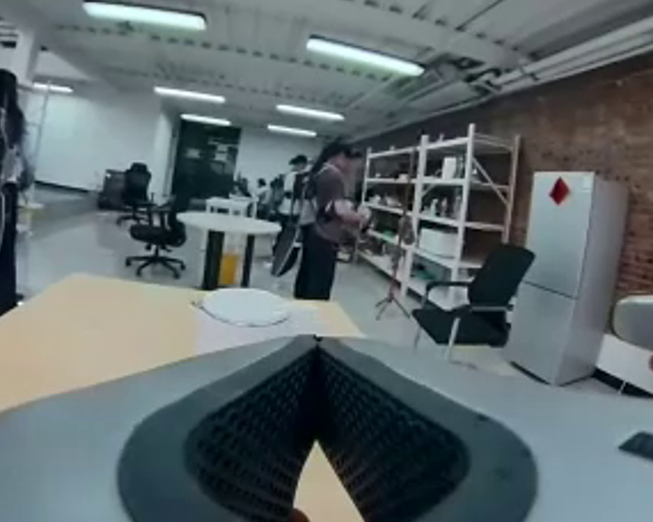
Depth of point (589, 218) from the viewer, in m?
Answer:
2.07 m.
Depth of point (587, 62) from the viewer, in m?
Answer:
2.32 m.
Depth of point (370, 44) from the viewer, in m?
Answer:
3.39 m.
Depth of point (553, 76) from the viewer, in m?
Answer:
2.70 m.
